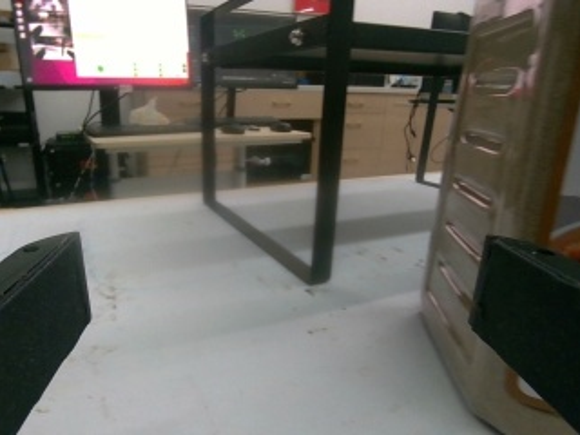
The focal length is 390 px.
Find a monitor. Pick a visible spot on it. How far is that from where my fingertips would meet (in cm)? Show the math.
Where the fingertips would meet: pixel (271, 243), depth ~ 11.4 cm
Monitor: pixel (111, 42), depth ~ 139.1 cm
Forward = object depth - fingertip depth = 139.1 - 11.4 = 127.7 cm
Right of the fingertips ~ -45.8 cm
Down from the fingertips ~ -63.0 cm
Straight-line distance = sqrt(forward**2 + right**2 + down**2) = sqrt(127.7**2 + (-45.8)**2 + (-63.0)**2) = 149.6 cm
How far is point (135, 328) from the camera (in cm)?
19.6
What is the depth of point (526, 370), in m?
0.075
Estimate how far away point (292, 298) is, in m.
0.227
